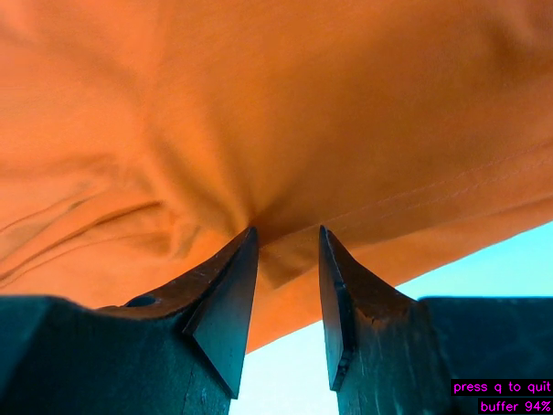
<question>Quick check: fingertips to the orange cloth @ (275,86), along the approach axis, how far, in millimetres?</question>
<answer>28</answer>
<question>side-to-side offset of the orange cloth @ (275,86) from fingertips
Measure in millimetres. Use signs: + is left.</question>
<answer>3</answer>
